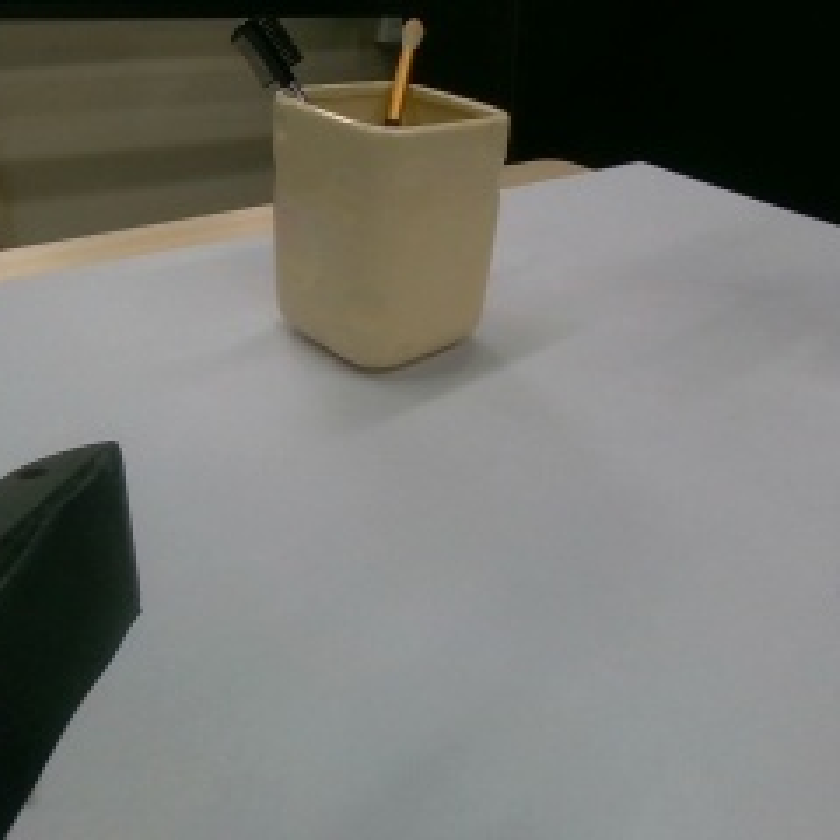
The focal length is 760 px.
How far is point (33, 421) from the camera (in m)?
0.297
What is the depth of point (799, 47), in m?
0.995
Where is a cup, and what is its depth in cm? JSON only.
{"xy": [383, 187], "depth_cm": 29.4}
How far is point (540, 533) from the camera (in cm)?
26.6
